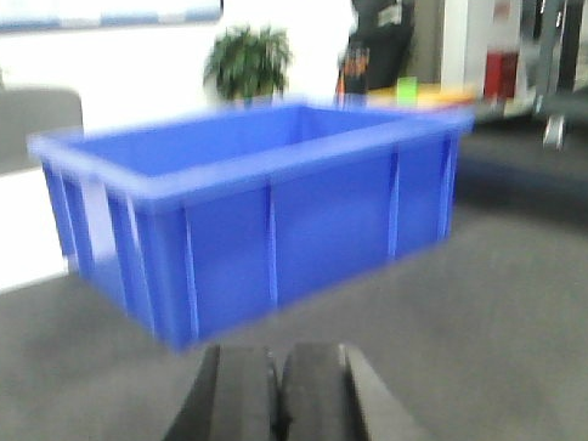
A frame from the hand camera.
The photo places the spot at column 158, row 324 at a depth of 58.9 cm.
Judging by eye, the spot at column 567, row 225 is 84.0 cm from the camera.
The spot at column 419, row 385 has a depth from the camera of 53.0 cm.
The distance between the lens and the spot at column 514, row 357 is 56.5 cm.
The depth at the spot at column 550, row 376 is 53.4 cm.
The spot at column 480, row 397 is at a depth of 51.0 cm.
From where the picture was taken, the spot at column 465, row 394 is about 51.6 cm away.
